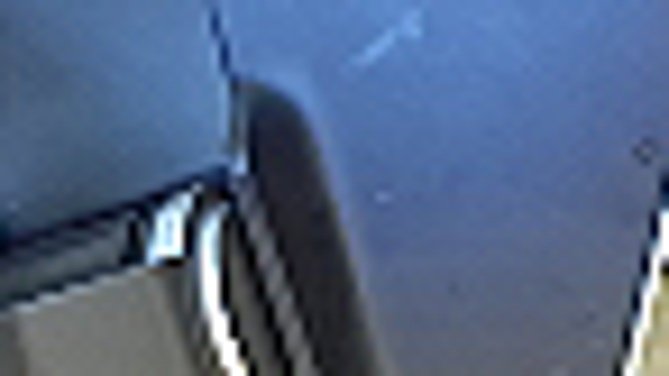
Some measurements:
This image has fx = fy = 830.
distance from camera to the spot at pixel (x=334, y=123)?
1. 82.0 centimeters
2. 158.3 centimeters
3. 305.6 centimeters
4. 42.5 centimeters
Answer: 4.
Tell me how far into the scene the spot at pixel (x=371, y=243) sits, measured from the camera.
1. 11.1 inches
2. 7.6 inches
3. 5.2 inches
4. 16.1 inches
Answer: 4.
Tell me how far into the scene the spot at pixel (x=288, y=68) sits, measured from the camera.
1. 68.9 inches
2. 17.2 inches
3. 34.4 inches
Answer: 2.
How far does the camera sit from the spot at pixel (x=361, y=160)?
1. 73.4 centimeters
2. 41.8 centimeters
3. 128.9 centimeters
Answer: 2.
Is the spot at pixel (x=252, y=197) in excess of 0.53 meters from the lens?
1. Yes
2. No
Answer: 2.
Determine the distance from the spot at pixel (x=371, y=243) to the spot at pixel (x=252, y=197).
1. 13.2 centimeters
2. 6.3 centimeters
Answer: 2.
